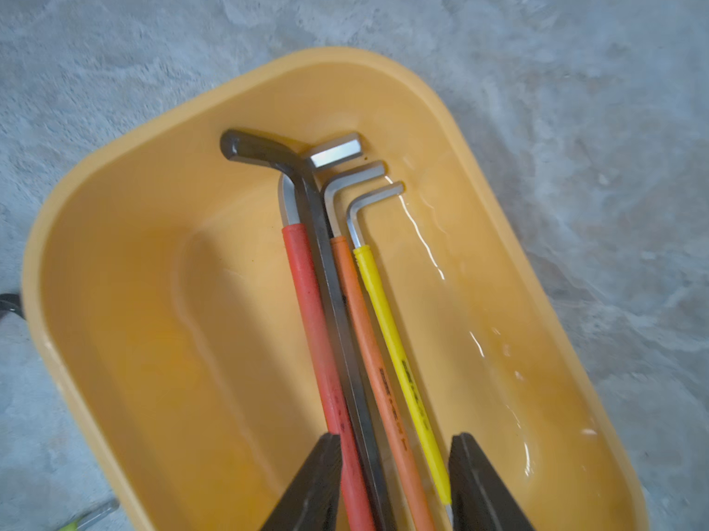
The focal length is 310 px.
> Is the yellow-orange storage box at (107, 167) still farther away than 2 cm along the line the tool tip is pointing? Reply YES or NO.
YES
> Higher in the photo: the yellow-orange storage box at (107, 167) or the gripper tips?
the yellow-orange storage box at (107, 167)
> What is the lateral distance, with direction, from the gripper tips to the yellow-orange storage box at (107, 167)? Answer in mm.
104 mm to the left
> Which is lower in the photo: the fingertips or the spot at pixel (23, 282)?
the fingertips
